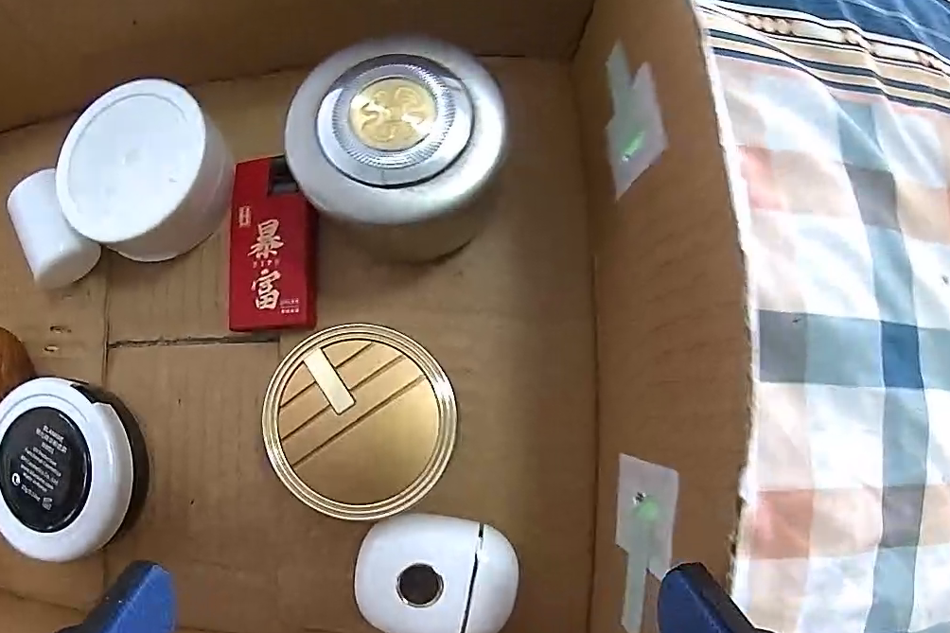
Q: When the wrist drifts right in the image from above the gold lid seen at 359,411, is it going away from or toward the small white cylinder seen at 59,253? Return JSON.
A: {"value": "away from"}
Q: Sweeping your eyes across the image from left to right, which do you reach first, the white-lidded jar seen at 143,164 or the gold lid? Return JSON.
A: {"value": "the white-lidded jar"}
Q: Ranked by vertical place in the image, with rank 1 nearest the top edge, which of the white-lidded jar or the gold lid has the lower-numbered rank? Return JSON.
A: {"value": "the white-lidded jar"}
